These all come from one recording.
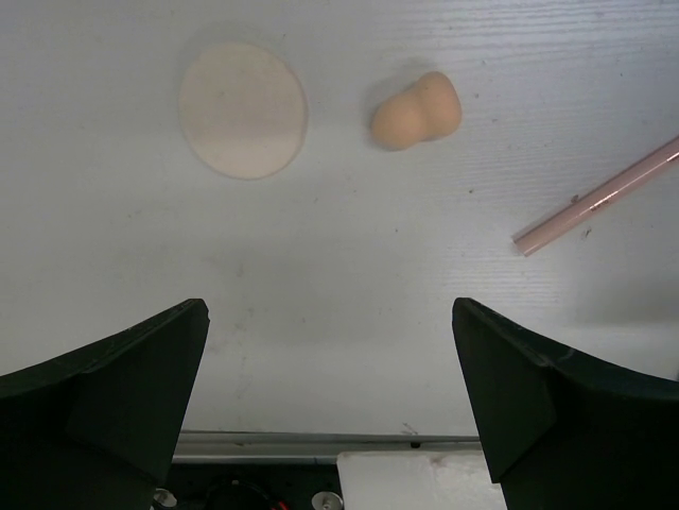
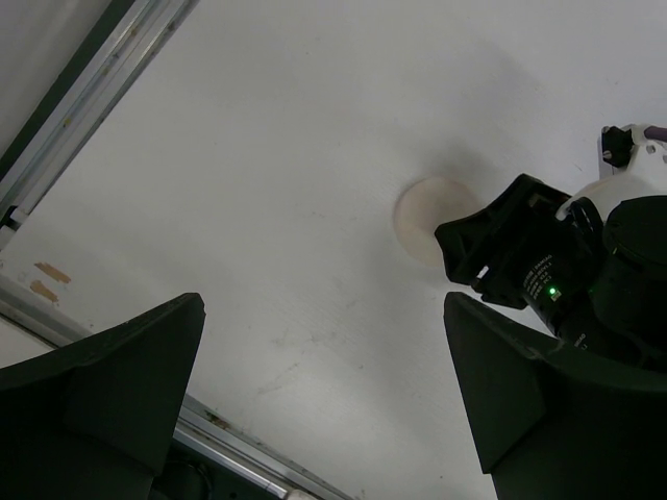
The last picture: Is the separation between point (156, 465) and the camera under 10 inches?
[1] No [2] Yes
[2] Yes
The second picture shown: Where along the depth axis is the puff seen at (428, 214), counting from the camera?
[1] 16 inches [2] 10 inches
[1] 16 inches
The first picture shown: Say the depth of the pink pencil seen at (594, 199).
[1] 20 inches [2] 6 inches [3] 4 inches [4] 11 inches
[4] 11 inches
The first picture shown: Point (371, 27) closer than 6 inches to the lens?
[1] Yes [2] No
[2] No
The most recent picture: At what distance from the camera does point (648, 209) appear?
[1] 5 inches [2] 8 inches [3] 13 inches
[2] 8 inches
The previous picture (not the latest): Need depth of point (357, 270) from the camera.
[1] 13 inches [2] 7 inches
[1] 13 inches
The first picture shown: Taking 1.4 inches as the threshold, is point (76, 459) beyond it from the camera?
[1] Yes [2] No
[1] Yes
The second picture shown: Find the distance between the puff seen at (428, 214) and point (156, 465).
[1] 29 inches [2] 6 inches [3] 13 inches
[3] 13 inches
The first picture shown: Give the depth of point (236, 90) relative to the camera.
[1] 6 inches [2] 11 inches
[2] 11 inches
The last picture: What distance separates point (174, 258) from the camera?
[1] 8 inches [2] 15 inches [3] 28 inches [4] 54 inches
[2] 15 inches
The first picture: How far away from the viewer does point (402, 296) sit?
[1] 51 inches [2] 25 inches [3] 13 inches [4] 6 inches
[3] 13 inches
